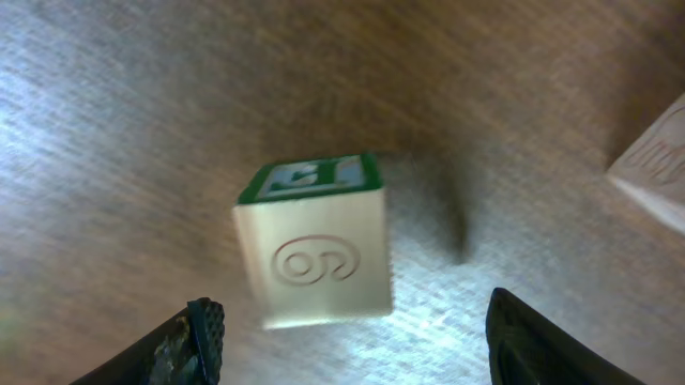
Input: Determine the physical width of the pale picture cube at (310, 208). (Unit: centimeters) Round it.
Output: I'd say 3 cm.
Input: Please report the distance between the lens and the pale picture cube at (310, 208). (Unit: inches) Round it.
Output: I'd say 3 in.
